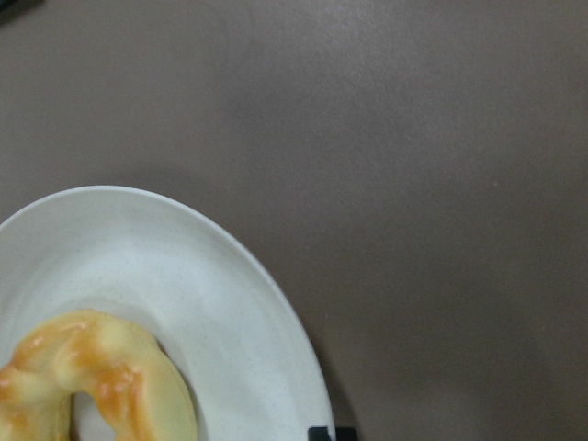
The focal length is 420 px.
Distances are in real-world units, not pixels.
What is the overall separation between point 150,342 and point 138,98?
127mm

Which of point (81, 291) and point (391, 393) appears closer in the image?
point (391, 393)

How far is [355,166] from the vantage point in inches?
7.55

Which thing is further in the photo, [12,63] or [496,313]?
[12,63]

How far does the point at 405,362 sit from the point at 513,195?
0.08 m

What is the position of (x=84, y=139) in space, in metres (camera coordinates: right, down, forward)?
(-0.117, -0.044, 0.236)

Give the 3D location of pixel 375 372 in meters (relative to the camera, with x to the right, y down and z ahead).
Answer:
(0.034, 0.066, 0.182)

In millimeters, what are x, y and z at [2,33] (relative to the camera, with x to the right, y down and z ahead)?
(-180, -114, 260)

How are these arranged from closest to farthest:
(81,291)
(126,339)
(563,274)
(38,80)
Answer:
(563,274) → (126,339) → (81,291) → (38,80)

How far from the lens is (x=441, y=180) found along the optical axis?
0.18 m

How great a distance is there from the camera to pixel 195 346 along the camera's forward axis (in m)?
0.20

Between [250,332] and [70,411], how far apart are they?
0.339 feet

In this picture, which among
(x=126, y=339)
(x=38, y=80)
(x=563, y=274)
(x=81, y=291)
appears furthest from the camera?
(x=38, y=80)

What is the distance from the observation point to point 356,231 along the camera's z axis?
0.19 meters

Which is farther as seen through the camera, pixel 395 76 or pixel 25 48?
pixel 25 48

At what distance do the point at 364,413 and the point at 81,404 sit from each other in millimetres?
136

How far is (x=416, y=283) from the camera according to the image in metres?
0.18

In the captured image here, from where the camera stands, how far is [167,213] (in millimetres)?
189

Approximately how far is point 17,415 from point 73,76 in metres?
0.18

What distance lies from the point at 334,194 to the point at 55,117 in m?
0.17

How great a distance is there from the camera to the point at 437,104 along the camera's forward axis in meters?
0.18

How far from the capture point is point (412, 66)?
7.40 inches

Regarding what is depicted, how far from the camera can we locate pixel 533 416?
0.540 feet
